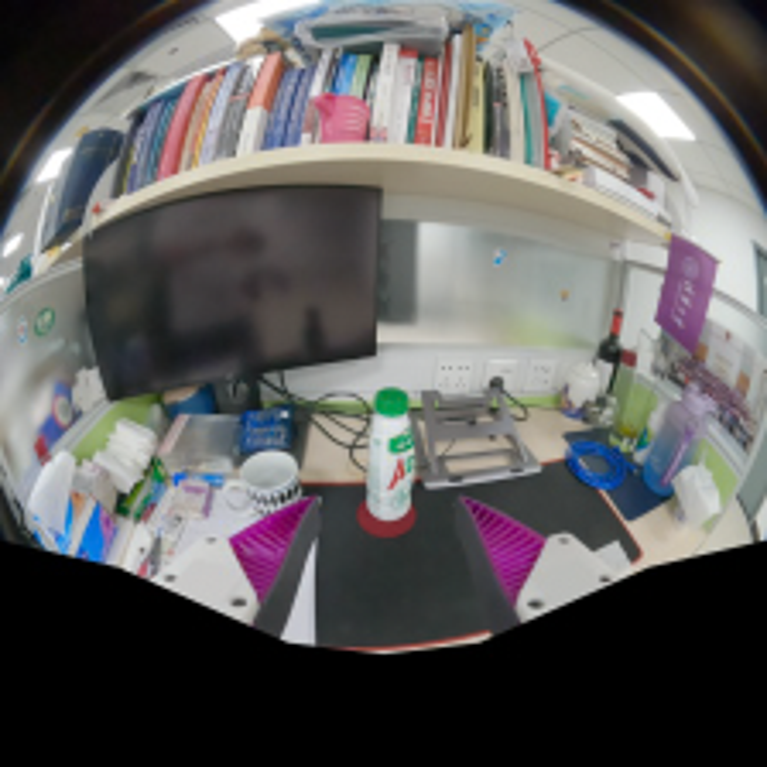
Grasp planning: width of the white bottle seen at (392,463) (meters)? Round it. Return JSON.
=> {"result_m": 0.05}
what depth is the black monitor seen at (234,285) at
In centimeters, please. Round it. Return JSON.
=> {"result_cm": 41}
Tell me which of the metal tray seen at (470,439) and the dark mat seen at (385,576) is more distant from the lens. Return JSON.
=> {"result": "metal tray"}
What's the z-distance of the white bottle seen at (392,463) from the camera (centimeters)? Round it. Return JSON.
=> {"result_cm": 36}
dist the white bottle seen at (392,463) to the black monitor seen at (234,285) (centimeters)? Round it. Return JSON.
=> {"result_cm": 36}
